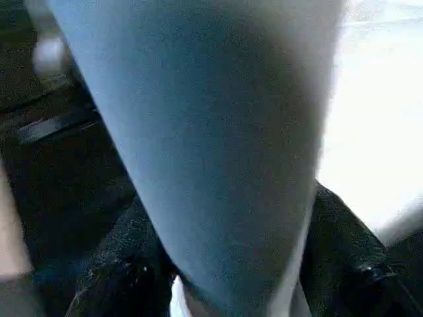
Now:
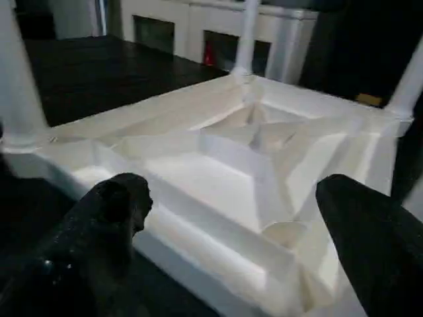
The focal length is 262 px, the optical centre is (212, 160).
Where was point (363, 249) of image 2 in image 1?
on the gripper
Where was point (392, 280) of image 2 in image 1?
on the gripper
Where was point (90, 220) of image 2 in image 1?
on the gripper
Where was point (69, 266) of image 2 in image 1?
on the gripper
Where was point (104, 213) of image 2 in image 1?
on the gripper
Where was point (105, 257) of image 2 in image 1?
on the gripper
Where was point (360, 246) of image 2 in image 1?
on the gripper
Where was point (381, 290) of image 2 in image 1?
on the gripper
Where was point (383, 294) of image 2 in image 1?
on the gripper
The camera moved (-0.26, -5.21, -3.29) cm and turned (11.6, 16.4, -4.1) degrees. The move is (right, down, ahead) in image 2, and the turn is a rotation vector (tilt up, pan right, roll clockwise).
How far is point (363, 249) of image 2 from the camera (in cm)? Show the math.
Match in image 1: it moves with the camera, so can't triangulate
Estimated depth ≈ 7.5 cm
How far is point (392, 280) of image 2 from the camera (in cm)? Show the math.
Match in image 1: it moves with the camera, so can't triangulate
Estimated depth ≈ 6.5 cm
